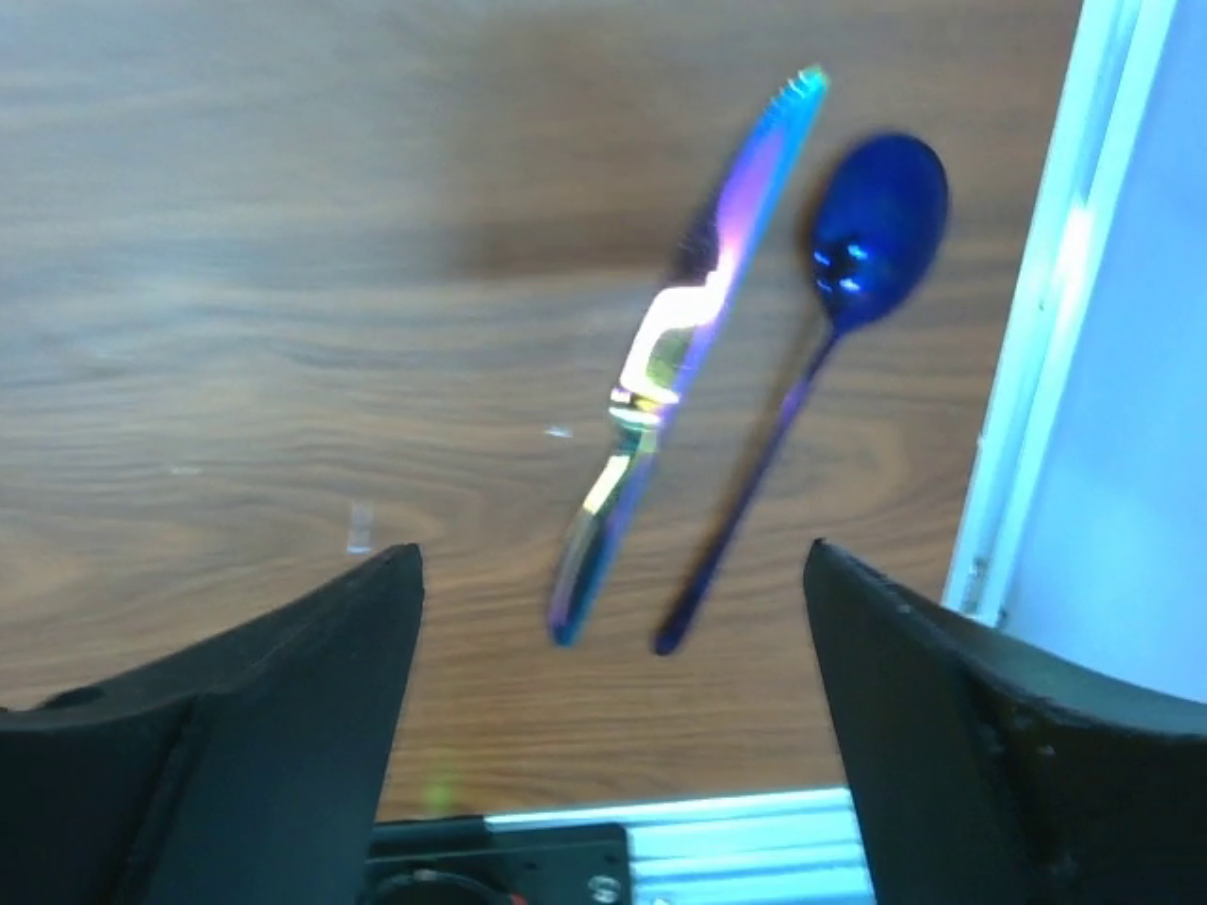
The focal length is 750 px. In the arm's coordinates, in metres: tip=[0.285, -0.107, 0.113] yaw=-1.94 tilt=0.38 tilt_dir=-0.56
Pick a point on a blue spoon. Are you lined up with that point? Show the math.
Blue spoon: at (838, 319)
Going straight down, the gripper lands at: (591, 362)
Offset right in the picture ≈ 0.073 m
Offset up in the picture ≈ 0.019 m
Picture right, in the arm's axes = (cos(yaw), sin(yaw)) = (cos(-1.94), sin(-1.94)) = (-0.361, -0.933)
Picture up, in the arm's axes = (-sin(yaw), cos(yaw)) = (0.933, -0.361)
Move = offset right · picture right + offset up · picture up = 0.073 · (-0.361, -0.933) + 0.019 · (0.933, -0.361) = (-0.009, -0.075) m
Goal = tip + move = (0.285, -0.107) + (-0.009, -0.075) = (0.276, -0.182) m
Length of the move = √((-0.009)² + (-0.075)²) = 0.076 m
Lined up (within 0.02 m)? 0.076 ≥ 0.02, so no
